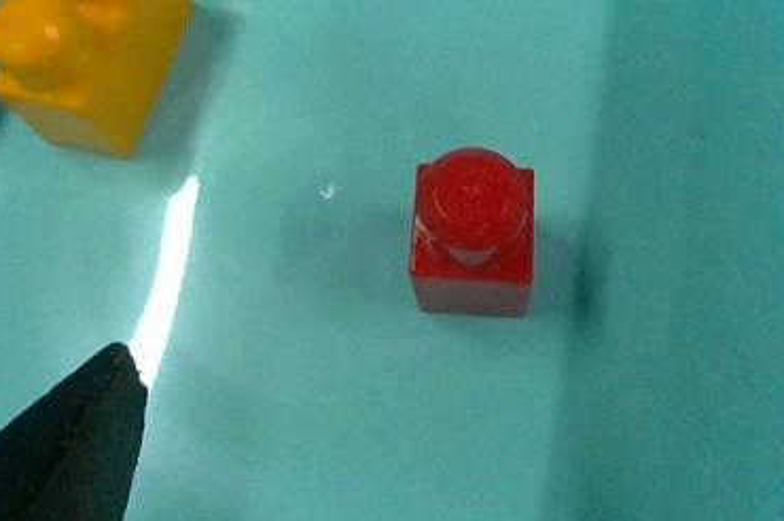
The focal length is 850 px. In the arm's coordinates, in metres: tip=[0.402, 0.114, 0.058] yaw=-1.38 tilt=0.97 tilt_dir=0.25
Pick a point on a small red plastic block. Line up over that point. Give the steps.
Small red plastic block: at (471, 261)
Spot straight below the gripper: (490, 464)
Offset right in the picture ≈ -0.004 m
Offset up in the picture ≈ 0.044 m
Picture right, in the arm's axes = (cos(yaw), sin(yaw)) = (cos(-1.38), sin(-1.38)) = (0.190, -0.982)
Picture up, in the arm's axes = (-sin(yaw), cos(yaw)) = (0.982, 0.190)
Move = offset right × picture right + offset up × picture up = -0.004 × (0.190, -0.982) + 0.044 × (0.982, 0.190) = (0.042, 0.012) m
New position = tip + move = (0.402, 0.114) + (0.042, 0.012) = (0.444, 0.126) m
Distance to move = √(0.042² + 0.012²) = 0.044 m
Lined up to begin with (within 0.02 m)? 0.044 ≥ 0.02, so no
